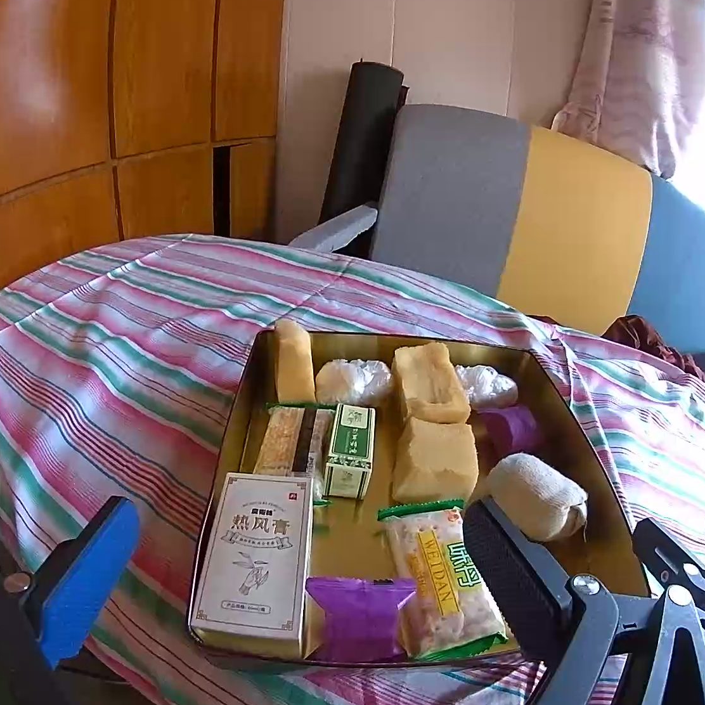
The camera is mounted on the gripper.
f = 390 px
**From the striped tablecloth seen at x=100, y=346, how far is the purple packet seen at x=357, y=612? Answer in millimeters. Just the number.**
373

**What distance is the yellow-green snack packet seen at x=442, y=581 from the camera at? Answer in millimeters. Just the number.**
191

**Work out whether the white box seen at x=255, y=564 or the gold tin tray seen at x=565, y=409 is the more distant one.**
gold tin tray

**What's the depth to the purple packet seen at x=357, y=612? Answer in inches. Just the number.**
6.4

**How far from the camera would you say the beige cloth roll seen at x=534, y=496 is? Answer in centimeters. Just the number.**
22.3

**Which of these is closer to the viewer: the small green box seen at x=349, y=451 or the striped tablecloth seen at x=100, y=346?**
small green box

